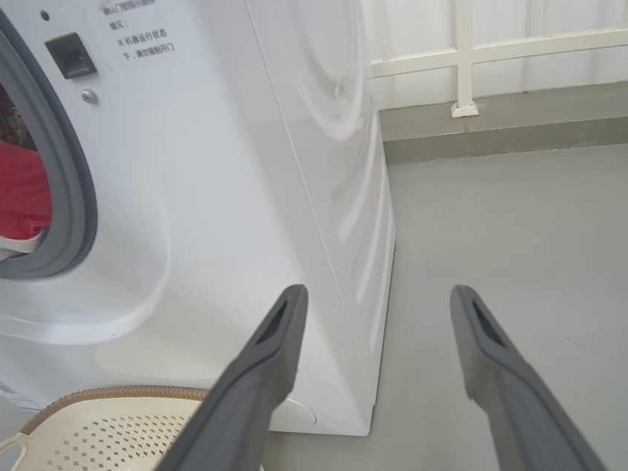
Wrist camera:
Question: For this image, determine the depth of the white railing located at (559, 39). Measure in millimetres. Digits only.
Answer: 752

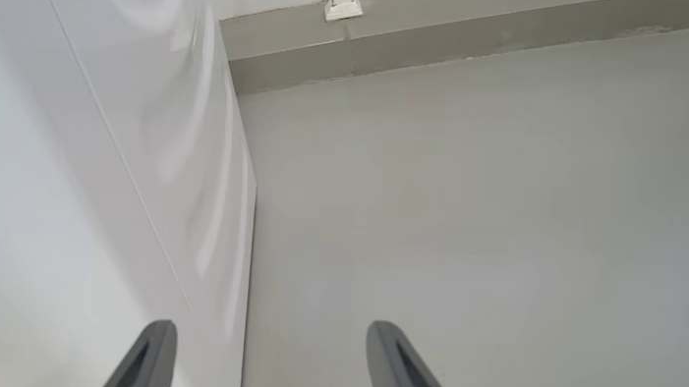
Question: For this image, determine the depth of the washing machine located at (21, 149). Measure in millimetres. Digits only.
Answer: 179

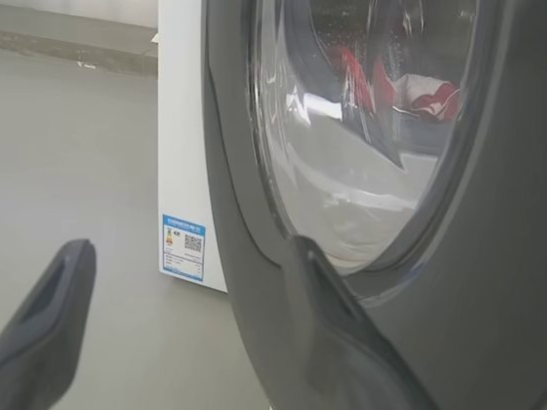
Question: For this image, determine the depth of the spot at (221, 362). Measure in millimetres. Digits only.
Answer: 640

